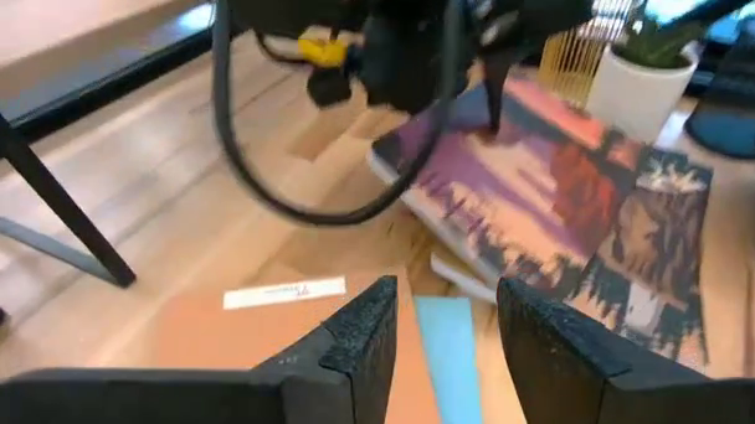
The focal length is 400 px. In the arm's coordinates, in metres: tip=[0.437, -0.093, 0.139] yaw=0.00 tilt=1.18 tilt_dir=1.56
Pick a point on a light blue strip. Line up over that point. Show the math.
Light blue strip: pixel (448, 360)
Spot straight below the gripper: below the picture
Offset right in the picture ≈ 0.021 m
Offset up in the picture ≈ 0.055 m
Picture right, in the arm's axes = (cos(yaw), sin(yaw)) = (cos(0.00), sin(0.00)) = (1.000, 0.000)
Picture up, in the arm's axes = (-sin(yaw), cos(yaw)) = (0.000, 1.000)
Move = offset right * picture right + offset up * picture up = 0.021 * (1.000, 0.000) + 0.055 * (0.000, 1.000) = (0.021, 0.055) m
New position = tip + move = (0.437, -0.093) + (0.021, 0.055) = (0.458, -0.038) m
Distance to move = sqrt(0.021^2 + 0.055^2) = 0.059 m
Lined up before the move (within 0.02 m)? 0.059 >= 0.02, so no
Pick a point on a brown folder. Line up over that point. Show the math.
Brown folder: pixel (286, 324)
Spot straight below the gripper: below the picture
Offset right in the picture ≈ -0.081 m
Offset up in the picture ≈ 0.079 m
Picture right, in the arm's axes = (cos(yaw), sin(yaw)) = (cos(0.00), sin(0.00)) = (1.000, 0.000)
Picture up, in the arm's axes = (-sin(yaw), cos(yaw)) = (0.000, 1.000)
Move = offset right * picture right + offset up * picture up = -0.081 * (1.000, 0.000) + 0.079 * (0.000, 1.000) = (-0.081, 0.079) m
New position = tip + move = (0.437, -0.093) + (-0.081, 0.079) = (0.356, -0.014) m
Distance to move = sqrt((-0.081)^2 + 0.079^2) = 0.113 m
Lined up before the move (within 0.02 m)? 0.113 >= 0.02, so no
